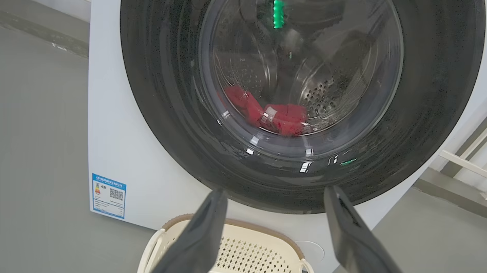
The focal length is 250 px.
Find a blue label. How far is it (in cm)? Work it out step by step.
Location: (109, 190)
Opposite edges: (91, 194), (125, 197)
Apparent size = √((125 − 91)² + (197 − 194)²) = 34 px
Actual size ≈ 6.8 cm
Distance = focal length × actual size / apparent size = 250 × 6.8 / 34 = 50.0 cm
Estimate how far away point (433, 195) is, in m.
1.312
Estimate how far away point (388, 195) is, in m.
0.479
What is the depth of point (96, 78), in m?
0.367
